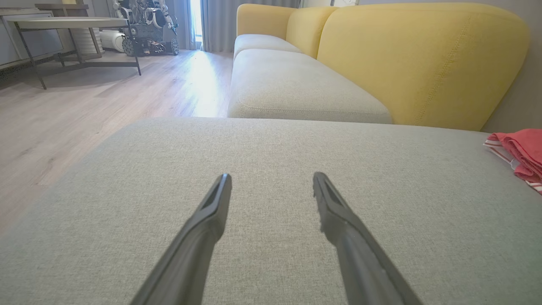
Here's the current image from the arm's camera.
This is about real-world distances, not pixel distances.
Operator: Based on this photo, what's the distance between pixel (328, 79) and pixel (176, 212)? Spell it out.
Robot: eighty-four centimetres
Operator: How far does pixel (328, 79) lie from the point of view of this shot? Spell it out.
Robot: eighty-eight centimetres
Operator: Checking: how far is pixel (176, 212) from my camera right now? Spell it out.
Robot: twenty-three centimetres
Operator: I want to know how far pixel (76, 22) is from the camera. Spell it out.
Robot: one hundred thirty-nine centimetres
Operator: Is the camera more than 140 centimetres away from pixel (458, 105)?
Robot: nope
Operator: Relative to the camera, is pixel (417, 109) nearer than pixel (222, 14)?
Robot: yep
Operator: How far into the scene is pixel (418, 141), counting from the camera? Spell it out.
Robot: forty-two centimetres
